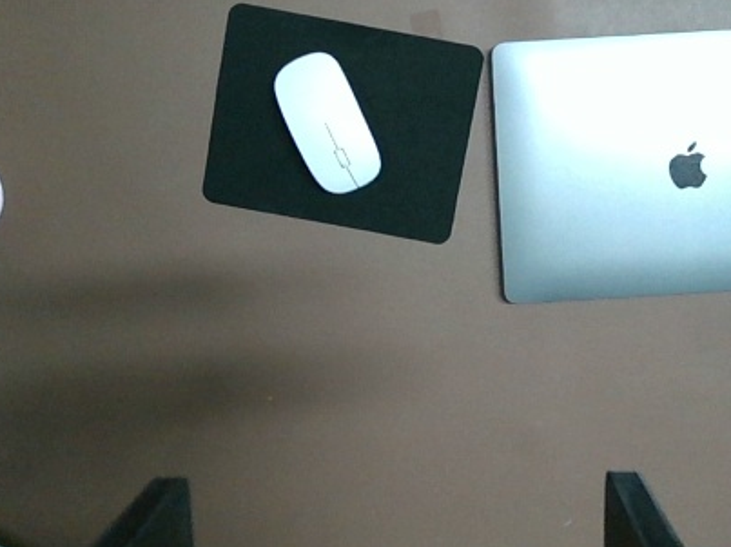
### Determine which object is narrower in real life: the white mouse or the laptop.
1. the laptop
2. the white mouse
2.

### Pick right or left: which side of the white mouse is the laptop on in the image?
1. right
2. left
1.

